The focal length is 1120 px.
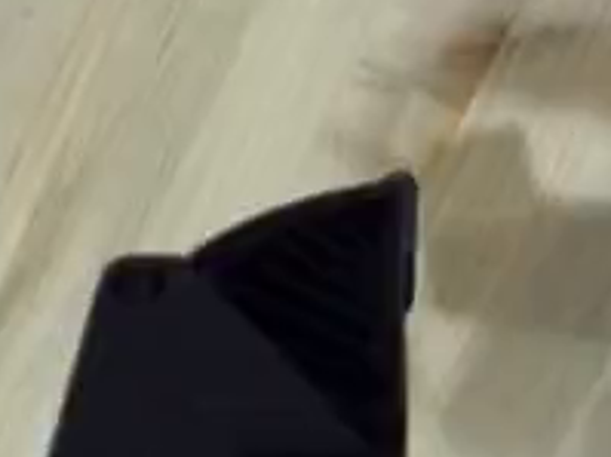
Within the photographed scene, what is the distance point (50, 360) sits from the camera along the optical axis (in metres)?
0.477

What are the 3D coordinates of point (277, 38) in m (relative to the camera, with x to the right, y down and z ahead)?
(-0.010, -0.075, 0.438)

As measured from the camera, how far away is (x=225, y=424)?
0.439ft

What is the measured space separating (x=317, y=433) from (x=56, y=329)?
0.360 m

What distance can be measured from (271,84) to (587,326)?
0.153 metres

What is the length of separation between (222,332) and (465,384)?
28.9cm

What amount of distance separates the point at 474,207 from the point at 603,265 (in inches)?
2.07

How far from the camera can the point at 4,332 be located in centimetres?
48.2

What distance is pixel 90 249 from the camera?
469 mm

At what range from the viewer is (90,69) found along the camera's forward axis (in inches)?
18.23

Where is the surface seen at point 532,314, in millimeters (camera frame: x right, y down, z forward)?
(85, 32, 415)

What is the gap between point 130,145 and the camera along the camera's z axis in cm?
46.0

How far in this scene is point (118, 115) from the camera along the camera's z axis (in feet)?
1.512

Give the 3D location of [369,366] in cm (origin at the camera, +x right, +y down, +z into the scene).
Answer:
(0.8, 1.7, 14.4)

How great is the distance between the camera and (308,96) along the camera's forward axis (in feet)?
1.431

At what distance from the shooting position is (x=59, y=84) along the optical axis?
468 mm
